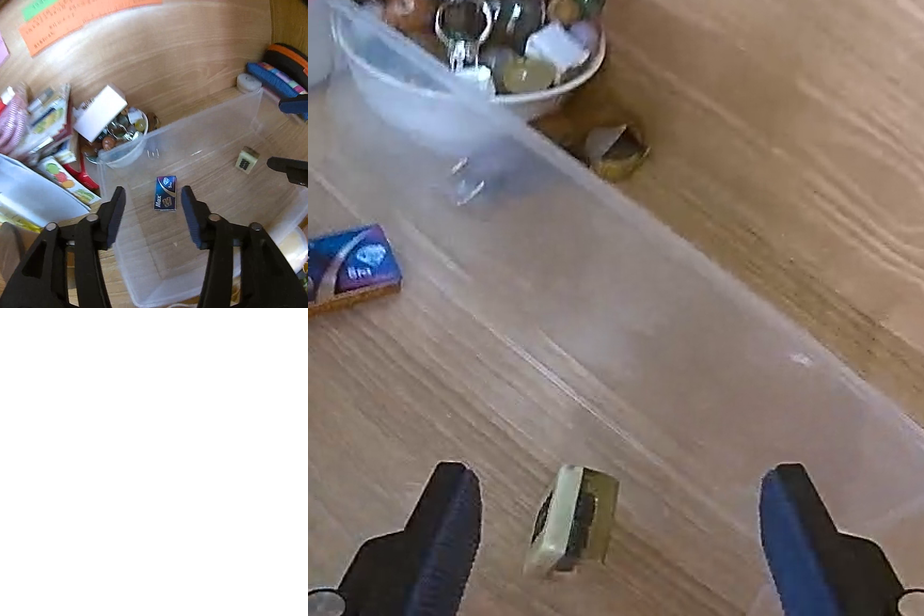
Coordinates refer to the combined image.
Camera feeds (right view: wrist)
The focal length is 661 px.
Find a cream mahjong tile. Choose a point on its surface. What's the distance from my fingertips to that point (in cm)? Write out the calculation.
Where the fingertips would meet: at (620, 502), depth ≈ 12.9 cm
Cream mahjong tile: at (571, 519), depth ≈ 16.3 cm
Ahead = object depth - fingertip depth = 16.3 - 12.9 = 3.4 cm
Right of the fingertips ≈ -1.2 cm
Down from the fingertips ≈ 1.4 cm
Straight-line distance = √(ahead² + right² + down²) = √(3.4² + (-1.2)² + 1.4²) = 3.9 cm
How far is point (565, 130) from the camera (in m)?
0.262
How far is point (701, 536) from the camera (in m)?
0.212
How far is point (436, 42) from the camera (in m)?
0.219
